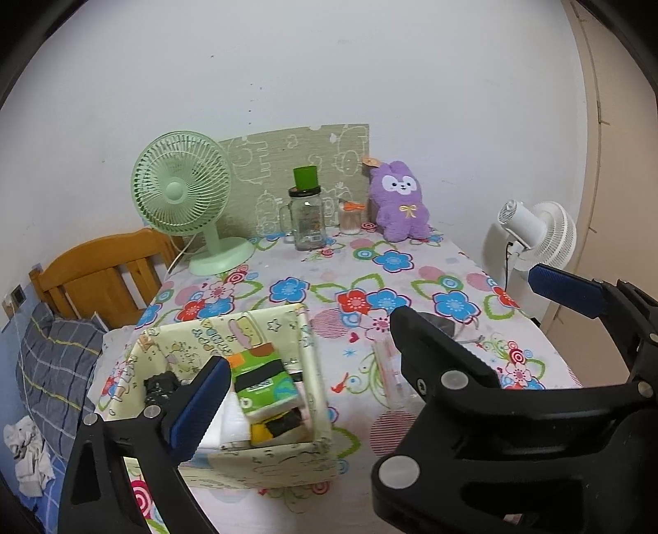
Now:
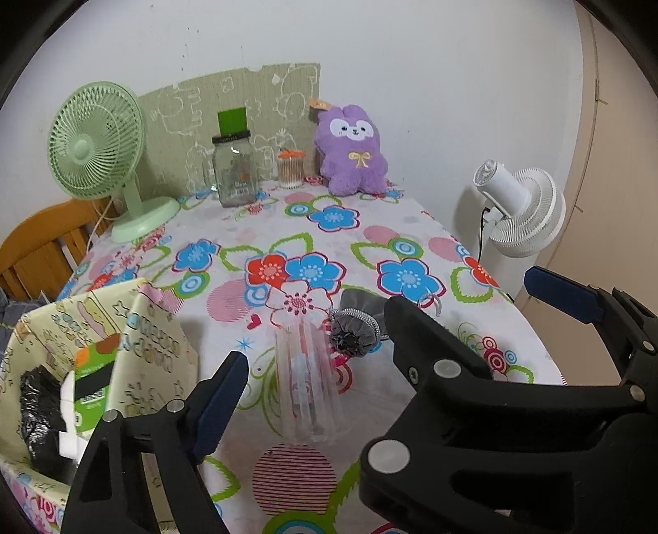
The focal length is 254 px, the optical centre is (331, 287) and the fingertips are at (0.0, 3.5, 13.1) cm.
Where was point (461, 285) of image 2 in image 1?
[491, 308]
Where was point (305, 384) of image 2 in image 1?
[401, 372]
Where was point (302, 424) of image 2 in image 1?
[404, 396]
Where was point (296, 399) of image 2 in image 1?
[398, 380]
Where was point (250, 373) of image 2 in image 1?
[358, 370]
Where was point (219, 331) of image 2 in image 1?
[329, 345]
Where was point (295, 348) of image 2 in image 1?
[391, 351]
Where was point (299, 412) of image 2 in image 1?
[401, 388]
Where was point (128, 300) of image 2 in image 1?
[283, 319]
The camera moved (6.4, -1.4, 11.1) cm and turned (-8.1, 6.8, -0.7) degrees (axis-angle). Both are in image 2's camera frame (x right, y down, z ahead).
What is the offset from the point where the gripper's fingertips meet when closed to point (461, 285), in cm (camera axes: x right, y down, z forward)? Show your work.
In image 1: (491, 308)
Lens distortion: too large to triangulate
Estimated depth ≈ 27.7 cm
Right of the camera ≈ 15.6 cm
Down from the camera ≈ -0.2 cm
From the fingertips = (right, down, depth) - fingertips = (15.6, -0.2, 27.7) - (0.0, 3.5, 13.1) = (15.6, -3.7, 14.6) cm
Between the fingers? no
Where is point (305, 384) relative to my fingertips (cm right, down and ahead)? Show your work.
In image 1: (401, 372)
Lens distortion: too large to triangulate
Estimated depth ≈ 17.0 cm
Right of the camera ≈ -1.8 cm
Down from the camera ≈ 6.9 cm
From the fingertips = (right, down, depth) - fingertips = (-1.8, 6.9, 17.0) - (0.0, 3.5, 13.1) = (-1.8, 3.4, 3.9) cm
Between the fingers? no
